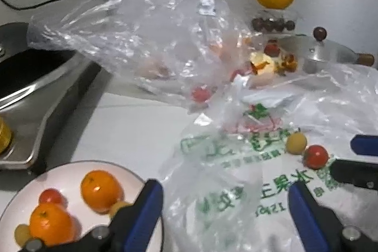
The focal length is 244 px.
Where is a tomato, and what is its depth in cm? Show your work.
Location: (315, 156)
Edges: (312, 169), (320, 145)
Span in the image = √((320 − 312)² + (169 − 145)²) = 25 px
True span ≈ 2.9 cm
Depth = focal length × true span / span in the image = 244 × 2.9 / 25 = 28.3 cm
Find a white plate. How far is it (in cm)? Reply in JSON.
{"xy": [77, 166], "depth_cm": 22.2}
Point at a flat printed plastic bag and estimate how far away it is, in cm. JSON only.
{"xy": [249, 197], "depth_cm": 23.5}
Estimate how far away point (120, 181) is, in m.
0.216
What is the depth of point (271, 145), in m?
0.305
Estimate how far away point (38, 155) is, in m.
0.234
